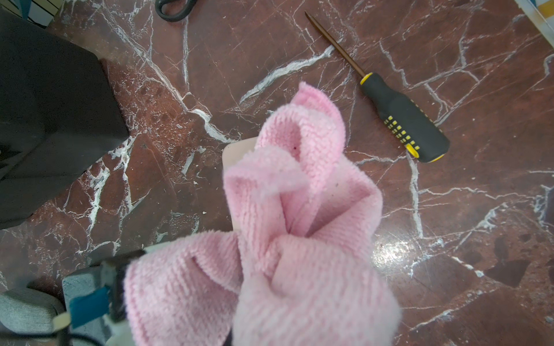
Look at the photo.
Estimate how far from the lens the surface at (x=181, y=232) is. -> 0.278 metres
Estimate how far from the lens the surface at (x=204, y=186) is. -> 0.265 metres
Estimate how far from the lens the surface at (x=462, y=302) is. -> 0.190 metres
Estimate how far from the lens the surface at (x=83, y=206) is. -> 0.333 metres
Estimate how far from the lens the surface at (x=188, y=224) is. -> 0.275 metres
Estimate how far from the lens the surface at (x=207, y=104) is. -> 0.258 metres
